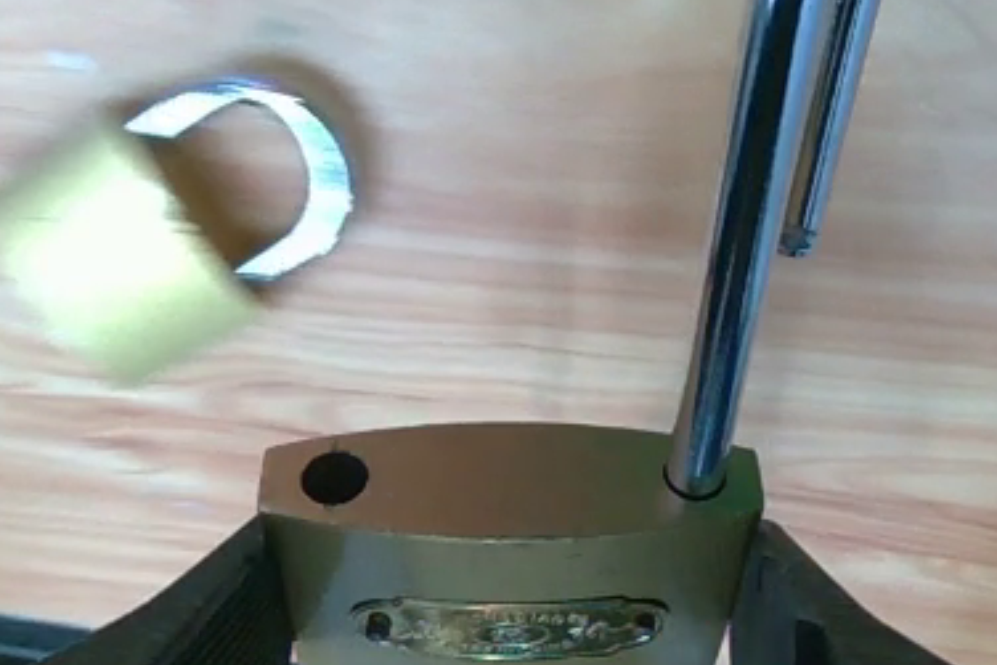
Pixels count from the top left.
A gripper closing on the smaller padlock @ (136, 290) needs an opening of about 4 cm.
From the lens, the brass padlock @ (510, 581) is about 13 cm away.
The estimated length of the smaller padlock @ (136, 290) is 7 cm.
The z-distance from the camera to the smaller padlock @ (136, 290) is 22 cm.
